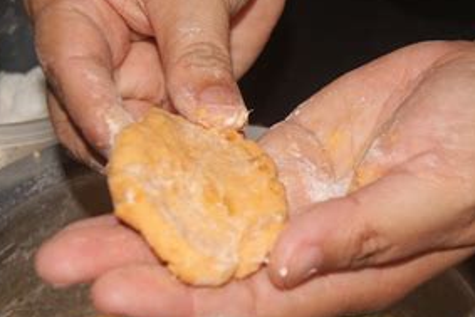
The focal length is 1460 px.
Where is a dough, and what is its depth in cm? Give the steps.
Location: (197, 197)
Edge pixels: (120, 133), (267, 254)
Span in pixels = sqrt((267 - 120)^2 + (254 - 133)^2) = 190 px
Physical span: about 6.4 cm
Depth = focal length * physical span / span in pixels = 1460 * 6.4 / 190 = 49.2 cm
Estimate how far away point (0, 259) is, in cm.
56.7
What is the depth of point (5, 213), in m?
0.566
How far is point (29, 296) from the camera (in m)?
0.600
